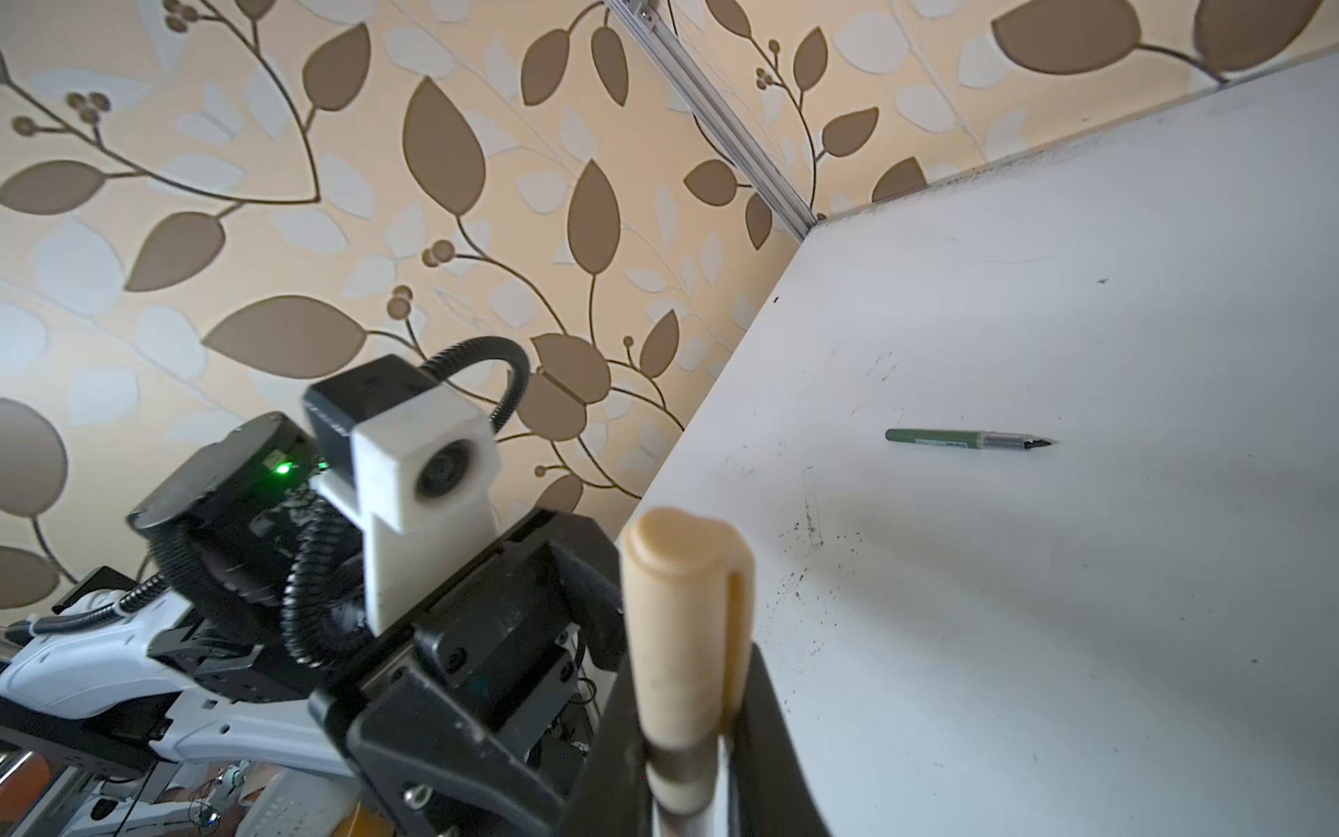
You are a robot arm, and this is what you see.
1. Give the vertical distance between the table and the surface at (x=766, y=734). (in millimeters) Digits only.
256
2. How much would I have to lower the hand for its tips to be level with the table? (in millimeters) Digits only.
248
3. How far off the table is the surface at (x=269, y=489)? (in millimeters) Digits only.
338
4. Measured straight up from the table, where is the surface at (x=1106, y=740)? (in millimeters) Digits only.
0
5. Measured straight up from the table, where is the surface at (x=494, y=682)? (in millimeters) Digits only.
241
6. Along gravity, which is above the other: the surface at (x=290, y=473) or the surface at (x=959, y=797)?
surface at (x=290, y=473)
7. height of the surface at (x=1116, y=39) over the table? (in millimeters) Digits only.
55
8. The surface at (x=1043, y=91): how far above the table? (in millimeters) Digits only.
39
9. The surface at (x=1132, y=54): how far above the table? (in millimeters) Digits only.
36
